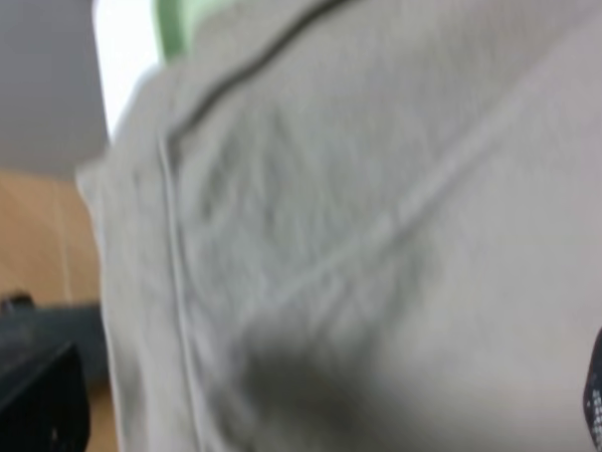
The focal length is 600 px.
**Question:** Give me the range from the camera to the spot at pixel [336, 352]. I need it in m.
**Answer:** 0.209 metres

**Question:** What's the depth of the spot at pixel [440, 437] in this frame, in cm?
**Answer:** 19.2 centimetres

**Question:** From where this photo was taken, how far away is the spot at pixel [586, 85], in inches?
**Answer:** 7.3 inches

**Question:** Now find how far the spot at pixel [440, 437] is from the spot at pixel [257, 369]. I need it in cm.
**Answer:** 6.8 centimetres

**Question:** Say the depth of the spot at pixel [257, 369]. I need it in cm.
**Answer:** 22.0 centimetres

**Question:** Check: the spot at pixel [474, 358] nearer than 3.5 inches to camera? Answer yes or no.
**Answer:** no

